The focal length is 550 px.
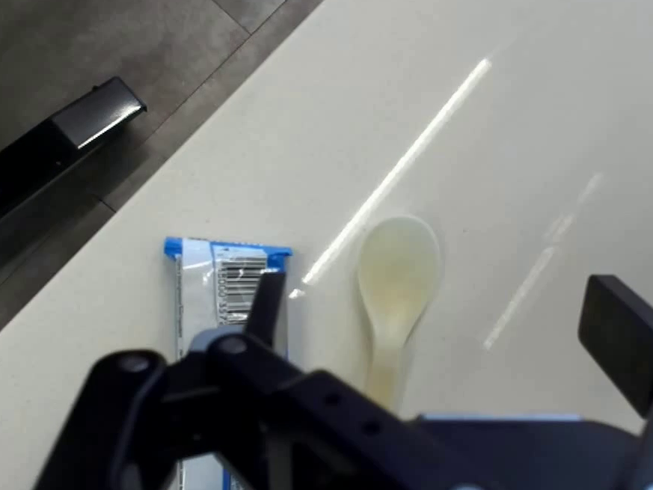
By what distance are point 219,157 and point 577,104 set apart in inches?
7.31

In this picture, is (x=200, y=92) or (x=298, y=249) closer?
(x=298, y=249)

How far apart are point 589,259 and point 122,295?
0.22 m

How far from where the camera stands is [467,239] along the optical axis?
0.838 ft

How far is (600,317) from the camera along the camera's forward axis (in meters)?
0.15

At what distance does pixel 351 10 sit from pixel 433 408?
0.18 m

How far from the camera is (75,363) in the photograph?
0.21 metres

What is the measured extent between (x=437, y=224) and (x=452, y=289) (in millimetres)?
30

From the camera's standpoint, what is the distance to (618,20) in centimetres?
29.8

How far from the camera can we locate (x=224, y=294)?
0.21 metres

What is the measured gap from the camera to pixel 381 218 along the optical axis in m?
0.24

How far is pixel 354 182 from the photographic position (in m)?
0.24

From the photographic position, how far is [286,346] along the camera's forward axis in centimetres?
21.9

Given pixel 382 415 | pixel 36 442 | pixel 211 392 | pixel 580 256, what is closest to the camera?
pixel 382 415

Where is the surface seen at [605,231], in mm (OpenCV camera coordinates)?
(141, -7, 277)

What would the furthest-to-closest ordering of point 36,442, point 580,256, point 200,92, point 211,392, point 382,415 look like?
1. point 200,92
2. point 580,256
3. point 36,442
4. point 211,392
5. point 382,415

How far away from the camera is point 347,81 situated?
0.25 metres

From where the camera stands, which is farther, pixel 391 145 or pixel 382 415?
pixel 391 145

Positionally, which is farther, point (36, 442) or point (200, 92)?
point (200, 92)

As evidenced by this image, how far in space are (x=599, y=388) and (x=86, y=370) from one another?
22.9 centimetres

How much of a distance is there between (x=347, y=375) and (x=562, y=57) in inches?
7.77

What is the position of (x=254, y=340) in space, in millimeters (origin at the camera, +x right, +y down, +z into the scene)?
(-15, 21, 118)

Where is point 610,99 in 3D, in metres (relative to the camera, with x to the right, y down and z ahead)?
(0.150, -0.077, 0.289)
